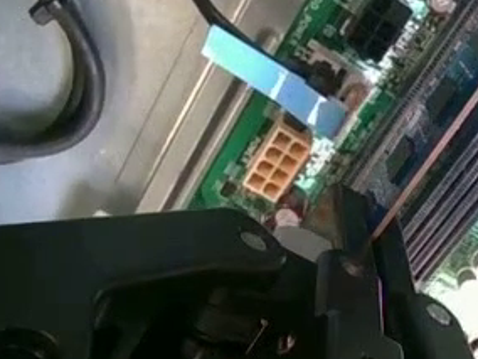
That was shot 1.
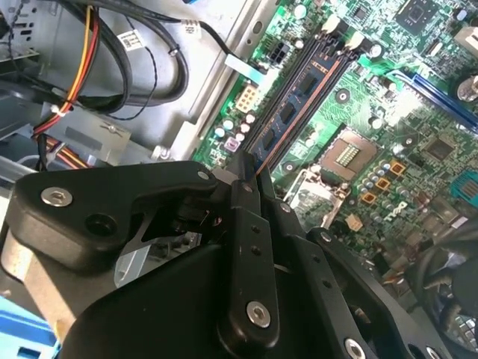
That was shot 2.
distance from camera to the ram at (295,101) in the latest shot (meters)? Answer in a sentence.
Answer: It's 0.235m away.
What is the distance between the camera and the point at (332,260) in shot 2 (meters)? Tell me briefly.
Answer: 0.106m from the camera.
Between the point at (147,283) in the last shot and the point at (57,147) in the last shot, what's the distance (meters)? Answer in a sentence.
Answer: I get 0.196m.
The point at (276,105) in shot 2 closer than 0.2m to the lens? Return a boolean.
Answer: false
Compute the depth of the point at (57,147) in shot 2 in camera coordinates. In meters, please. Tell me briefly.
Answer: Depth: 0.218m.
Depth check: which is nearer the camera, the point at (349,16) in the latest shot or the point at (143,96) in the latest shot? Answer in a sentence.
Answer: The nearer one is the point at (349,16) in the latest shot.
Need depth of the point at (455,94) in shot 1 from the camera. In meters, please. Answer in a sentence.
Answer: I'd estimate 0.161m.
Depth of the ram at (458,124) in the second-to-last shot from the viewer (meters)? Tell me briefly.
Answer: 0.159m from the camera.
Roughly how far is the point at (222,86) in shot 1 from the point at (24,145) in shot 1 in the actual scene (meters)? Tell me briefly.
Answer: Straight line: 0.057m.
